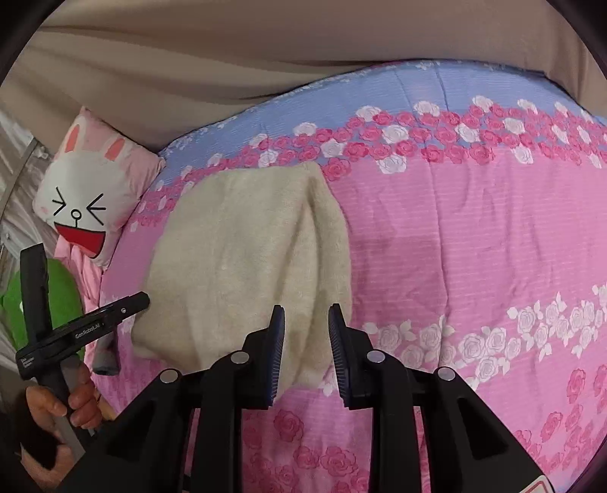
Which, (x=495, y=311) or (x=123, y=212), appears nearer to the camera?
(x=495, y=311)

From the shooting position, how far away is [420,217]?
200 mm

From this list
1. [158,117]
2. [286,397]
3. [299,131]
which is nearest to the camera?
[286,397]

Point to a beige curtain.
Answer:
(266,49)

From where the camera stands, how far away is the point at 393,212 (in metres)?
0.213

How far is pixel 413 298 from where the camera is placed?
0.593ft

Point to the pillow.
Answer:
(87,190)

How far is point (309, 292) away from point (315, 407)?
0.110 m

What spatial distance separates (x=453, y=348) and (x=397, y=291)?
0.072m

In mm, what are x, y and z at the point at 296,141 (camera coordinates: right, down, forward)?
(-12, -160, 302)

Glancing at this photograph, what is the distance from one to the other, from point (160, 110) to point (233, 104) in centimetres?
18.0

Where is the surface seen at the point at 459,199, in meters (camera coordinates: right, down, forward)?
(0.152, -0.054, 0.188)

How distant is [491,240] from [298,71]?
1.336 feet

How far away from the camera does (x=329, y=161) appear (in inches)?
10.42

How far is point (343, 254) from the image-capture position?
0.190 m

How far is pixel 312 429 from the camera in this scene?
17.4cm

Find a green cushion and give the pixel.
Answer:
[64, 299]

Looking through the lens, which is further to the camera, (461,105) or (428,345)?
(461,105)

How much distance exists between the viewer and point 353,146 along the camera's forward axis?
258 millimetres

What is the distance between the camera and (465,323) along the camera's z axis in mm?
154
